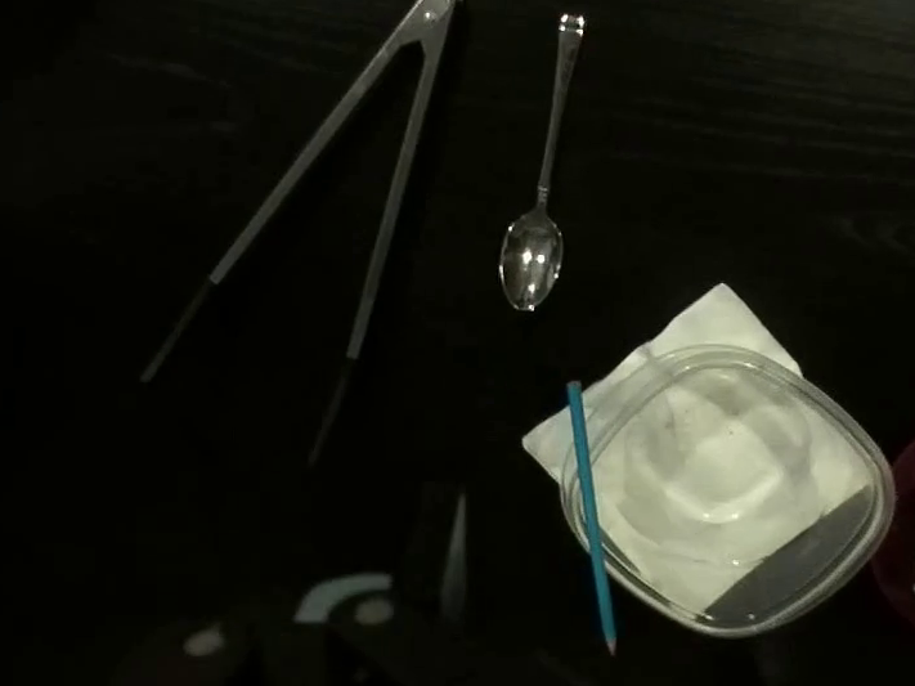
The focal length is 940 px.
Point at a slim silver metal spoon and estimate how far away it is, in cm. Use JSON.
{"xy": [543, 196], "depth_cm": 54.1}
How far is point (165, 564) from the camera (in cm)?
68.6
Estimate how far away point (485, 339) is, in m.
0.58
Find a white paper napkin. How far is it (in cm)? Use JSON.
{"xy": [712, 317], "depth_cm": 55.8}
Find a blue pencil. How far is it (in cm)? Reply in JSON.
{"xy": [591, 518], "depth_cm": 51.3}
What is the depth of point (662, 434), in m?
0.59
